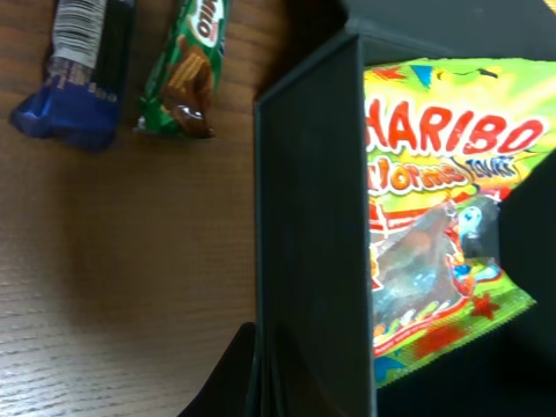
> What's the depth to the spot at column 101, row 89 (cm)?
14.3 centimeters
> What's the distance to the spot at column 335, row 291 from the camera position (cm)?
13.8 centimeters
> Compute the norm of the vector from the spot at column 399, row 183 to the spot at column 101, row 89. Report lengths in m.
0.132 meters
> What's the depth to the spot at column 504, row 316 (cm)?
23.4 centimeters
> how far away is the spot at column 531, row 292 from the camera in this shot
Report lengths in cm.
24.8 centimeters
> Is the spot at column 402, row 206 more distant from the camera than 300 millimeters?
no
